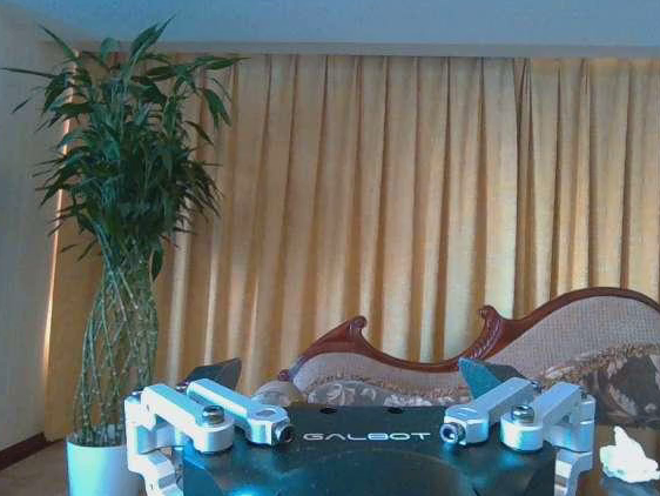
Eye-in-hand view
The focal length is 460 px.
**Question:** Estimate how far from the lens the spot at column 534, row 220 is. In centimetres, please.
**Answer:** 256 cm

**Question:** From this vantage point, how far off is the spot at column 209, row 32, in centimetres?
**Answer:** 243 cm

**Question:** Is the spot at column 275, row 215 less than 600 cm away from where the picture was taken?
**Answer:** yes

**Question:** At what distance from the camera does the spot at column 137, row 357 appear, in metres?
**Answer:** 2.07 m

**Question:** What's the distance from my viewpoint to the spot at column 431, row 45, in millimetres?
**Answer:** 2494 mm

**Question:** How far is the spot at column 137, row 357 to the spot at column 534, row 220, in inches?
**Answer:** 85 in

